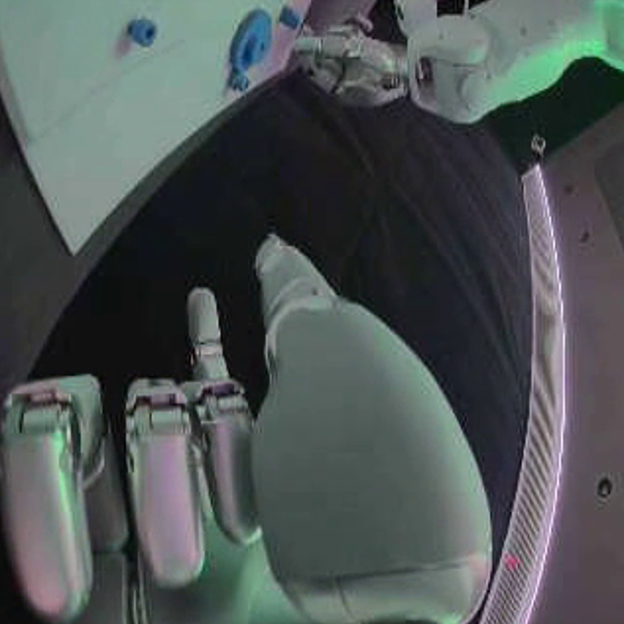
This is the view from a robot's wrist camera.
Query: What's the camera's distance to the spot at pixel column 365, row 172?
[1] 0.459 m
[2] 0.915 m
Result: 2
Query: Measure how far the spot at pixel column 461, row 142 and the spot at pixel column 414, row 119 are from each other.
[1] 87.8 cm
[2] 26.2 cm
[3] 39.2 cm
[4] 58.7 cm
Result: 3
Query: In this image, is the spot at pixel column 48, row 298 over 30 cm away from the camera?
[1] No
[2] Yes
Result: 1
